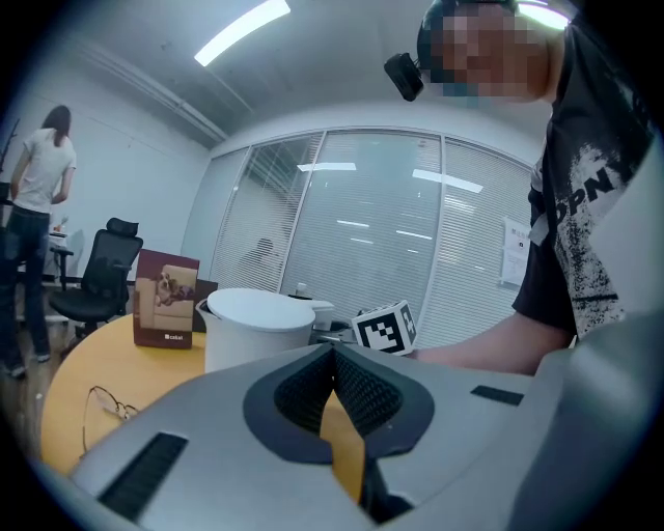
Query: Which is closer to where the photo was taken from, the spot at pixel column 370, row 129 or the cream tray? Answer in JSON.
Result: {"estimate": null}
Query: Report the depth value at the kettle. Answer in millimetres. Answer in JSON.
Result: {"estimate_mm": 133}
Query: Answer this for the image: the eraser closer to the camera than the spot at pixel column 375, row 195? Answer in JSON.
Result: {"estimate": null}
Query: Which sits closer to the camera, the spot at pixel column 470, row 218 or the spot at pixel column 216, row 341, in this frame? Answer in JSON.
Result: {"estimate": "spot at pixel column 216, row 341"}
